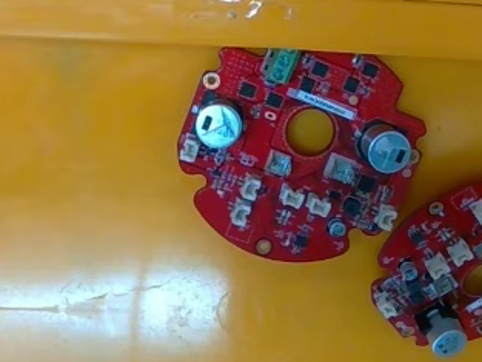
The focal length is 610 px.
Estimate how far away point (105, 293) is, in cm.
26.0
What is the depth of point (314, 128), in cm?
23.5
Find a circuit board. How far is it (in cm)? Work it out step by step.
Location: (236, 130)
Edge pixels: (178, 149), (417, 163)
Apparent size = sqrt((417 - 178)**2 + (163 - 149)**2) = 239 px
Real size ~ 9.3 cm
Distance from the camera = focal length * real size / apparent size = 610 * 9.3 / 239 = 23.7 cm
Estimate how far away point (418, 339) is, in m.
0.275
